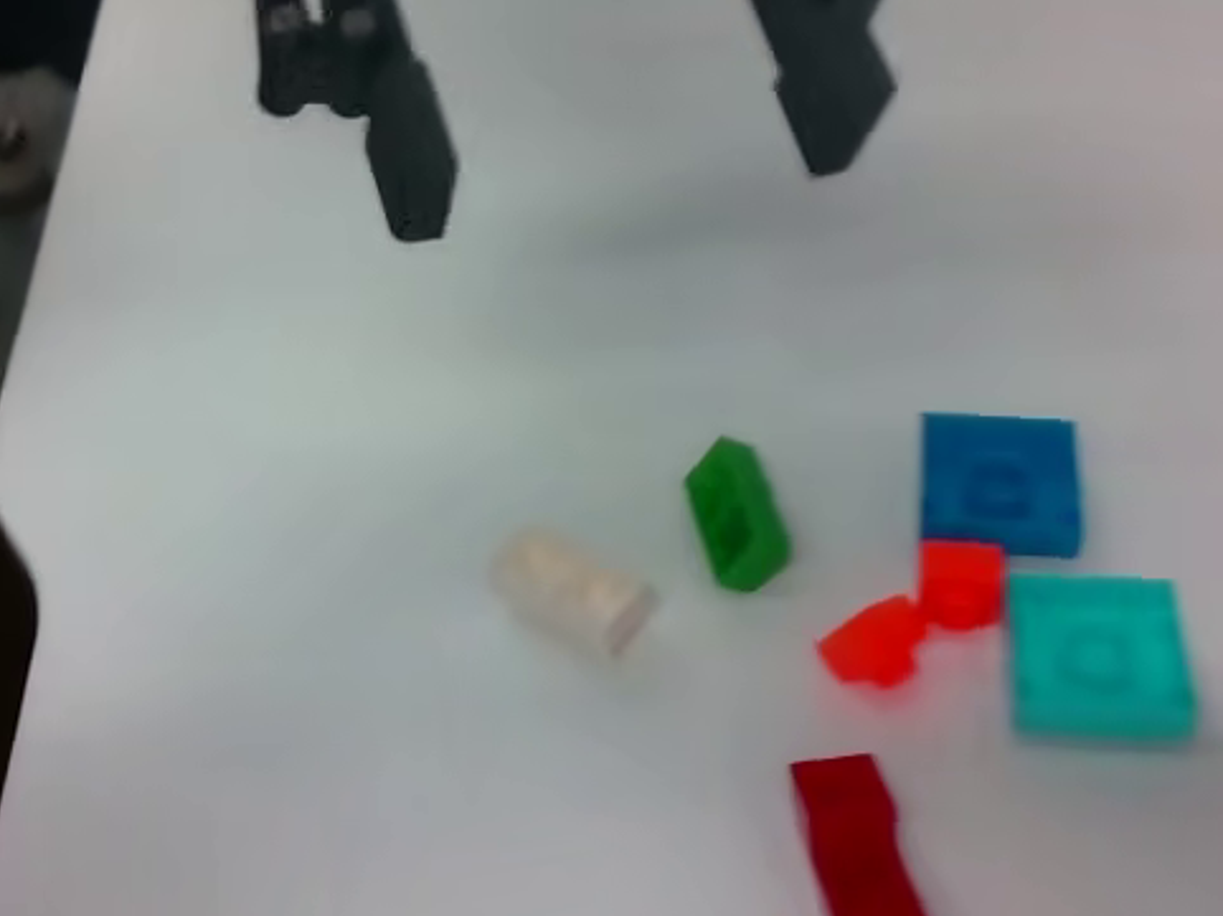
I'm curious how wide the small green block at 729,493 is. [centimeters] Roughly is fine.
about 2 cm

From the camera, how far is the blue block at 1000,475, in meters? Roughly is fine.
about 0.33 m

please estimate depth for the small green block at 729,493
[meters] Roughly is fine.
about 0.34 m

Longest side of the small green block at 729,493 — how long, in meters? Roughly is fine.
about 0.03 m

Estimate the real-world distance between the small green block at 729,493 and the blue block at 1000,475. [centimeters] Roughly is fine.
about 6 cm

